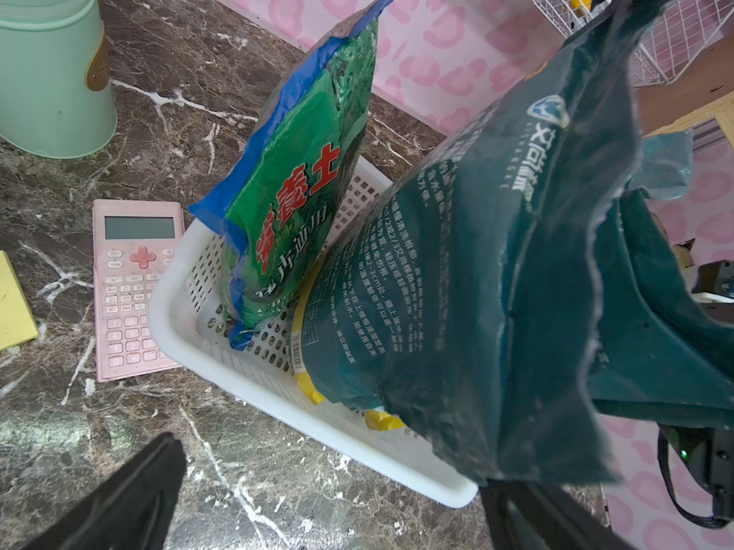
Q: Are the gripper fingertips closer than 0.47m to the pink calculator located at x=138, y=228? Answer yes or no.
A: yes
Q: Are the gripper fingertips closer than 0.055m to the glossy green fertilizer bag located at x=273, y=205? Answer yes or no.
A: no
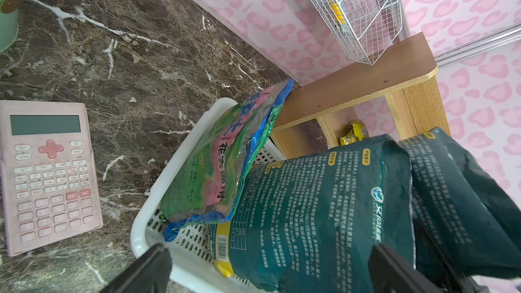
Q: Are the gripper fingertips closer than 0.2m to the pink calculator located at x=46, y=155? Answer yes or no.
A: no
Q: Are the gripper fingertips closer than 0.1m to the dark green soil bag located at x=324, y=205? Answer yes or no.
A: no
